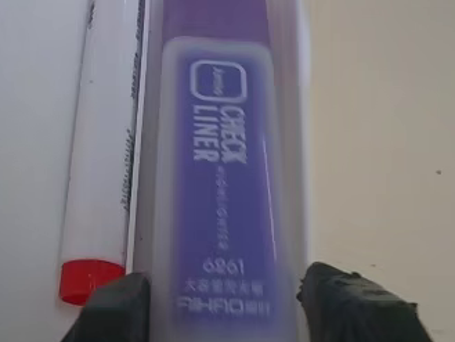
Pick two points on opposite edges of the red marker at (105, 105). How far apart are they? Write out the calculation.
True size ≈ 1.4 cm
Endpoints: (79, 104), (136, 108)
Size in the image = √((136 - 79)² + (108 - 104)²) = 57 px
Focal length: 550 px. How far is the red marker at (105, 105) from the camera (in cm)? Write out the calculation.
Depth = focal length × true size / size in the image = 550 × 1.4 / 57 = 13.5 cm
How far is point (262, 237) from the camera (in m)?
0.098
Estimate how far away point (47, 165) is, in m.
0.133
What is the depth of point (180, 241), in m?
0.101
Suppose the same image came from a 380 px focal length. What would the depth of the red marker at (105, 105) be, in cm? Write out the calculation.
Depth = focal length × true size / size in the image = 380 × 1.4 / 57 = 9.3 cm
